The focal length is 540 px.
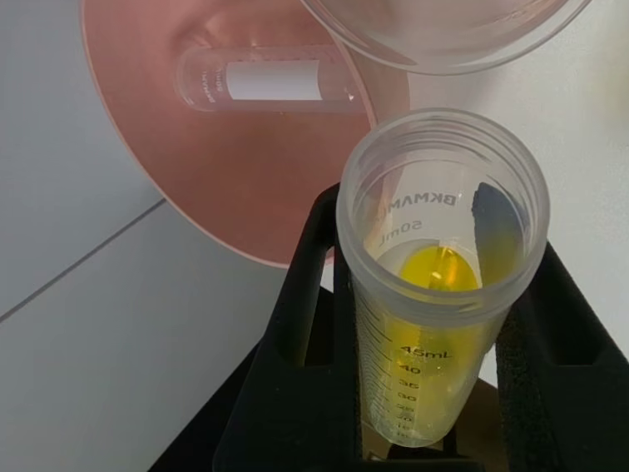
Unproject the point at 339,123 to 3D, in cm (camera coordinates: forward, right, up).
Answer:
(27.2, 1.3, 5.7)

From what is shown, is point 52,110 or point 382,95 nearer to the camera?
point 382,95

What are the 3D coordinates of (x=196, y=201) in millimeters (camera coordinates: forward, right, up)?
(279, -58, 18)

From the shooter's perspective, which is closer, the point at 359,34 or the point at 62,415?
the point at 359,34

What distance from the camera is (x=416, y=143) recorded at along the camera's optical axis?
10.4cm

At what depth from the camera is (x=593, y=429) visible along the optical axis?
65 millimetres

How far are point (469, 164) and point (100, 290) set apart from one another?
0.387 meters

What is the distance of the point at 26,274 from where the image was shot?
36.2 cm

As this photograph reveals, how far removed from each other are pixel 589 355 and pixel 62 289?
0.388m

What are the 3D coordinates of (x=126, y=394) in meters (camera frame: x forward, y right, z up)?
(0.545, -0.179, -0.153)

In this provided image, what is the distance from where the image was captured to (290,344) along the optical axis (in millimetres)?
84

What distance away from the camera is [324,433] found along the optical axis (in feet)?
0.228

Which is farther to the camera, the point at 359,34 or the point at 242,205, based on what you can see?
the point at 242,205

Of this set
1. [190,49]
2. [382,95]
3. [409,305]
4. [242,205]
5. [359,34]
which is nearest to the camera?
[409,305]

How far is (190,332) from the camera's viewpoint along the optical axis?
1.969 ft

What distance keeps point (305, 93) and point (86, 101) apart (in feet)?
0.596

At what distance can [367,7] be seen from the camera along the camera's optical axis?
13.4 centimetres

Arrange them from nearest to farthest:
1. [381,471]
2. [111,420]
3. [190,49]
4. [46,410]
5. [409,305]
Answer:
1. [381,471]
2. [409,305]
3. [190,49]
4. [46,410]
5. [111,420]

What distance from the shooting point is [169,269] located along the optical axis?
50.2 cm

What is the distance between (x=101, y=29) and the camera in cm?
23.8

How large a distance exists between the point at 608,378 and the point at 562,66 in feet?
0.547

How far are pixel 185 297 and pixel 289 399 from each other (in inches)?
19.65

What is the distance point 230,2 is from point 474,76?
0.117m
